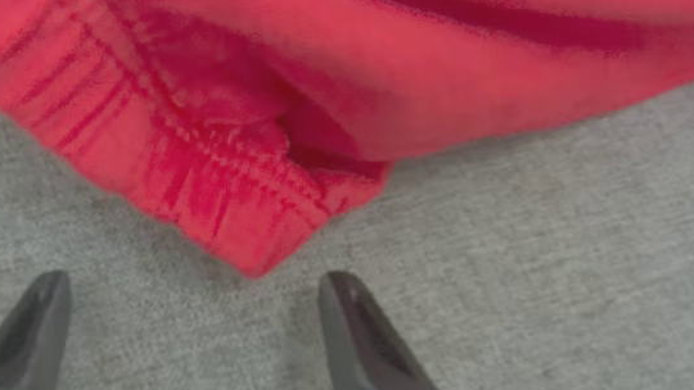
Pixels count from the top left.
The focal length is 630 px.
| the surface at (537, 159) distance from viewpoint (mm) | 138 |
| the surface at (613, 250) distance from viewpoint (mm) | 135 |
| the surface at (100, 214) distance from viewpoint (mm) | 97 |
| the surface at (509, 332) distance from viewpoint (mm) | 118 |
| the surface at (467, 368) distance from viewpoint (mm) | 112 |
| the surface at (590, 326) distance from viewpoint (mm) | 125 |
